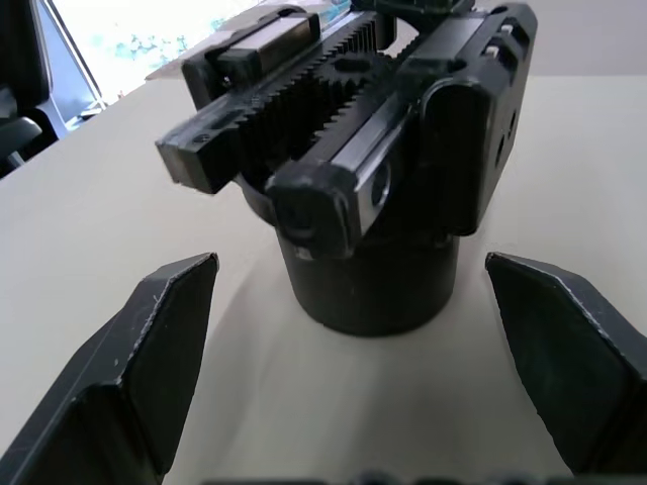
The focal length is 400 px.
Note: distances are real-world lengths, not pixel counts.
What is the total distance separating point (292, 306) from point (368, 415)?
42 mm

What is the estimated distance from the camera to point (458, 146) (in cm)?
6.0

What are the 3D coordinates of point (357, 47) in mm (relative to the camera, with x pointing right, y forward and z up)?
(7, 81, 40)

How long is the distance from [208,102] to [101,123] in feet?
0.897

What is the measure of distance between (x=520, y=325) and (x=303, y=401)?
0.054m

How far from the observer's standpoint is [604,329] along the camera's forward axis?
0.062 metres

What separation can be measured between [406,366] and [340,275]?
0.031 m

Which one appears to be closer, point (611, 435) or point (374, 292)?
point (611, 435)

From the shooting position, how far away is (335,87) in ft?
0.229

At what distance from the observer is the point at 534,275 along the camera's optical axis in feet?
0.260

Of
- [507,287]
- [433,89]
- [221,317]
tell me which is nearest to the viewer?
[433,89]

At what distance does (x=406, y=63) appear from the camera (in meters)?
0.065

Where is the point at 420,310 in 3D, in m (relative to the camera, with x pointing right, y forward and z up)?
(0.026, 0.106, -0.018)

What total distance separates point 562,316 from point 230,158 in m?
0.063

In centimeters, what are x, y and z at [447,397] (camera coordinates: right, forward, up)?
(3.0, 9.5, -3.7)

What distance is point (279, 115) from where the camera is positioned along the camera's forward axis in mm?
68

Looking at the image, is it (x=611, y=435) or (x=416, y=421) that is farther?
(x=416, y=421)

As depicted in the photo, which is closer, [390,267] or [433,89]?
[433,89]

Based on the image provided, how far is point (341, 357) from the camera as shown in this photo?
109 millimetres

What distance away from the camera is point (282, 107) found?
2.67 inches

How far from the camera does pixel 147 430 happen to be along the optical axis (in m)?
0.062

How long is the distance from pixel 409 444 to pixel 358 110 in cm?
7.2

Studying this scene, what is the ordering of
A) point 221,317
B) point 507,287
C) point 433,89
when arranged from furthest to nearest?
point 221,317 > point 507,287 > point 433,89
